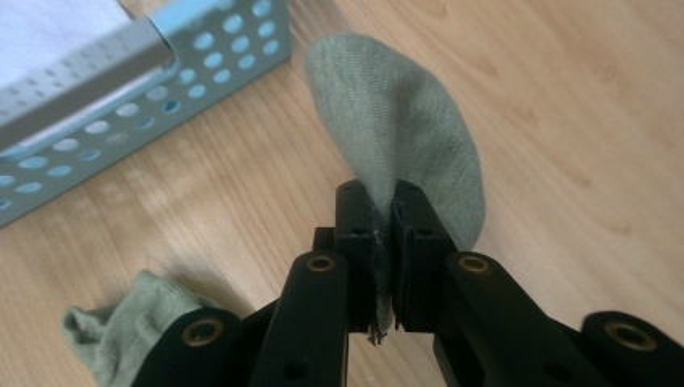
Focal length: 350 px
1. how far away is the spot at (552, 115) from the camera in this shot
Roughly 21.2 cm.
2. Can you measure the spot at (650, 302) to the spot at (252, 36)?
Roughly 25.3 cm.
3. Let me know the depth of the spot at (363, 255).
Roughly 7.9 cm.
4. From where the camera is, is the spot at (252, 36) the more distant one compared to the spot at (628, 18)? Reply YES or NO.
NO.
